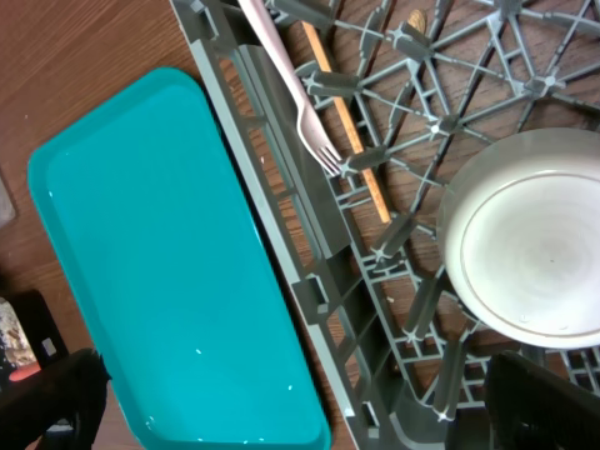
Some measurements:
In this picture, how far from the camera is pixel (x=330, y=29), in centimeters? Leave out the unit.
29.6

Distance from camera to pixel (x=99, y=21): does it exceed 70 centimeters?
no

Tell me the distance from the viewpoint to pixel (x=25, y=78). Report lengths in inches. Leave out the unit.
18.6

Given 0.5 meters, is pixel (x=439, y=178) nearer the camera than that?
yes

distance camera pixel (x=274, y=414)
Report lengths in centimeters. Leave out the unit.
42.6

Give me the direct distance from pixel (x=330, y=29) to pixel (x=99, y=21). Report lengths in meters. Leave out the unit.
0.257

